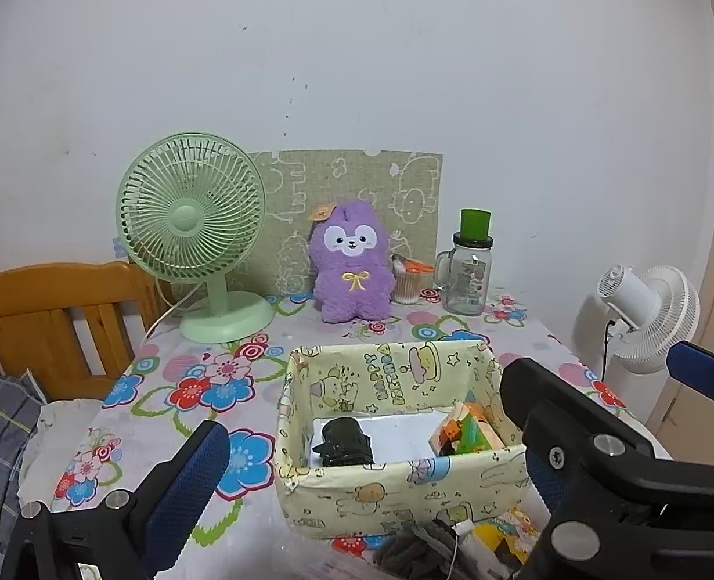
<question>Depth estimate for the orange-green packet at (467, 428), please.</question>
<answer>approx. 28.7 cm</answer>
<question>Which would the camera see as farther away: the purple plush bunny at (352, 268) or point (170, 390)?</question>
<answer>the purple plush bunny at (352, 268)</answer>
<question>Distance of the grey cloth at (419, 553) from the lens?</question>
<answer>approx. 19.8 cm</answer>
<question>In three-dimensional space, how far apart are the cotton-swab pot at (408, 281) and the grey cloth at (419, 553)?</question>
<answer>approx. 49.7 cm</answer>
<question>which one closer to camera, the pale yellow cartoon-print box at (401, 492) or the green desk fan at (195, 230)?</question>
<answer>the pale yellow cartoon-print box</answer>
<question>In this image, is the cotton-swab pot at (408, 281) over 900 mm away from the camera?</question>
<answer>no</answer>
